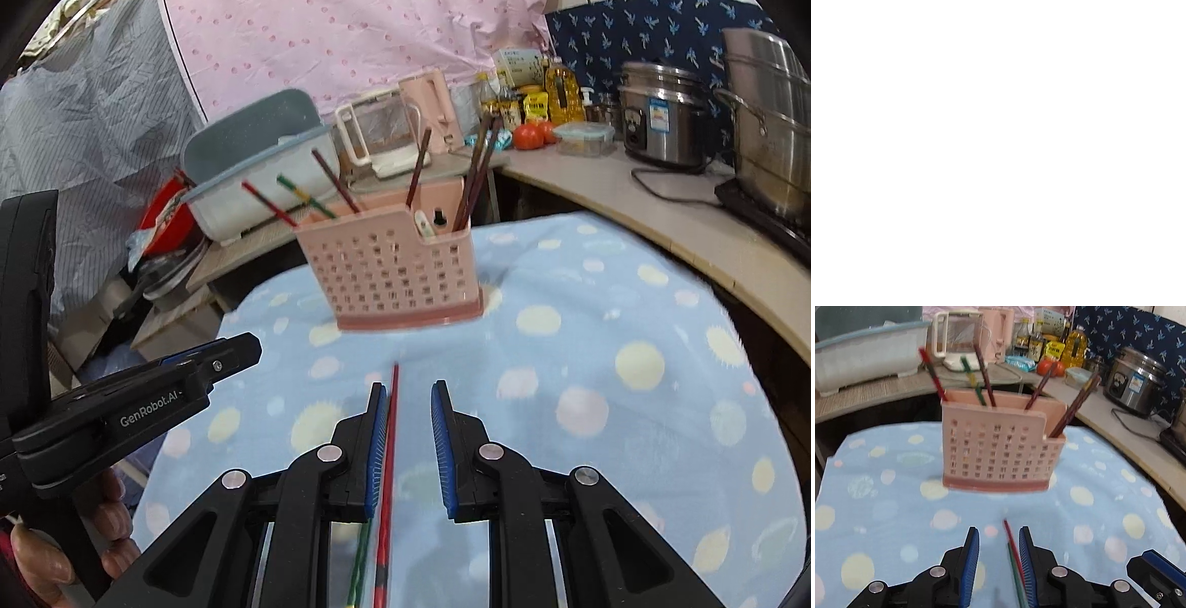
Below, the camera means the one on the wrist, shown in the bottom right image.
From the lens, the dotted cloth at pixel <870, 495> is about 0.284 metres away.
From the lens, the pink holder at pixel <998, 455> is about 0.295 metres away.
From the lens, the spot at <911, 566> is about 0.212 metres away.
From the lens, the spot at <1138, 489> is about 0.404 metres away.
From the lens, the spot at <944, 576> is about 0.070 metres away.
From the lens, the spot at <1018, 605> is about 0.195 metres away.
